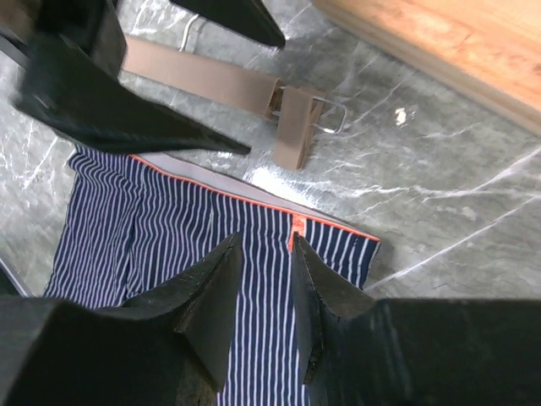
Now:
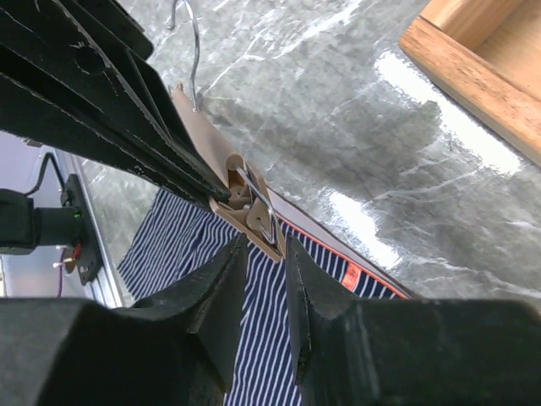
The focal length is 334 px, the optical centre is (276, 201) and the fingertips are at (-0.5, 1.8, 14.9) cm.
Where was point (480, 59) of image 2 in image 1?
out of view
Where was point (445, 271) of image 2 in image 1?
[381, 196]
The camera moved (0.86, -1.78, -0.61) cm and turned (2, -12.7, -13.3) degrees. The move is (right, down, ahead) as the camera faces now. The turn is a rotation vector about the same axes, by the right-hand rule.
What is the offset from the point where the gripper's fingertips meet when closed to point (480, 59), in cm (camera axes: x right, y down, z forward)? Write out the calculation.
Match in image 1: out of view, so can't triangulate
Depth by eye ≈ 14.9 cm
Right of the camera = (x - centre x) × depth / focal length = (480 - 276) × 14.9 / 334 = 9.1 cm
Down from the camera = (y - centre y) × depth / focal length = (59 - 201) × 14.9 / 334 = -6.3 cm
From the fingertips = (right, down, depth) - fingertips = (9.1, -6.3, 14.9) - (-0.5, 1.8, 14.9) = (9.6, -8.1, 0.0) cm
Between the fingers? no
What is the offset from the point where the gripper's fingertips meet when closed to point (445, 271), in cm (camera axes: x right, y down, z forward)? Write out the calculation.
Match in image 1: (381, 196)
Lens distortion: small
Without the rotation = (381, 196) rotated by (-2, 12.7, 13.3) degrees = (466, 244)
Shift in y = 244 - 271 = -27 px
Pixels from centre = 244 - 201 = 43 px
Depth = (focal length × move down - pixels from centre × move ahead) / shift = (334 × (-1.78) - 43 × (-0.61)) / (-27) = (-594.52 - (-26.23)) / (-27) = -568.29 / (-27) = 21.0 cm
Right of the camera = (x - centre x) × depth / focal length = (445 - 276) × 21.0 / 334 = 10.6 cm
Down from the camera = (y - centre y) × depth / focal length = (271 - 201) × 21.0 / 334 = 4.4 cm
From the fingertips = (right, down, depth) - fingertips = (10.6, 4.4, 21.0) - (-0.5, 1.8, 14.9) = (11.1, 2.6, 6.1) cm
Between the fingers? no
